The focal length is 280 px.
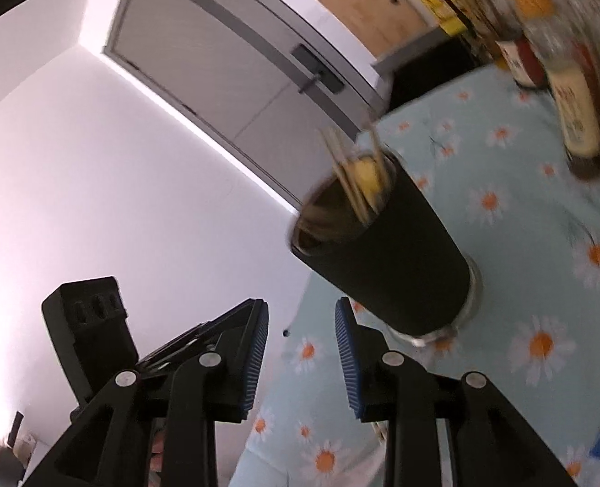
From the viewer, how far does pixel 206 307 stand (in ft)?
4.592

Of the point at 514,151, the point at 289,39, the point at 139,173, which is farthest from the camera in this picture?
the point at 139,173

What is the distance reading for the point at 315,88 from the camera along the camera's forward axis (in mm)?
1095

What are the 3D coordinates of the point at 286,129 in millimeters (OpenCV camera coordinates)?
(-67, -575, 1340)

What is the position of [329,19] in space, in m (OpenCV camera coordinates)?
(0.111, -0.828, 0.792)

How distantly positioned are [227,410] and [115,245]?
4.611 ft

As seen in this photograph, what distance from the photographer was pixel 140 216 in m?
1.262

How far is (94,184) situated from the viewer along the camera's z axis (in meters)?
1.117

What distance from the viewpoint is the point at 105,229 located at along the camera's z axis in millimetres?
1136

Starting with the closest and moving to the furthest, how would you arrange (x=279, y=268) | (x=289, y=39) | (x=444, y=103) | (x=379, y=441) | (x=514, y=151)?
(x=379, y=441) → (x=514, y=151) → (x=444, y=103) → (x=289, y=39) → (x=279, y=268)

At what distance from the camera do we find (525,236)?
20.3 centimetres

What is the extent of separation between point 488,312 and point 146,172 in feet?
5.068

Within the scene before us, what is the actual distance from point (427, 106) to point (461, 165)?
9.54 inches

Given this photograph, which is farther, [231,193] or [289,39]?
[231,193]

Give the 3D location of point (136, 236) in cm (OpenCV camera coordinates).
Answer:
(-81.6, -3.3, 123.3)

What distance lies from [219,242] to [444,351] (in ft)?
4.687

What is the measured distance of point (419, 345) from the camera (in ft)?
0.760

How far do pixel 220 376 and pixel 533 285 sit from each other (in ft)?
0.794

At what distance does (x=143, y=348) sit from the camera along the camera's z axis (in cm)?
115.5

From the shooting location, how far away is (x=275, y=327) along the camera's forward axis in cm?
163.4

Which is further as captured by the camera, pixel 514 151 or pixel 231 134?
pixel 231 134

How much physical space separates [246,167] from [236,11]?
0.947 m

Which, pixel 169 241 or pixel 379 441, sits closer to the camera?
pixel 379 441
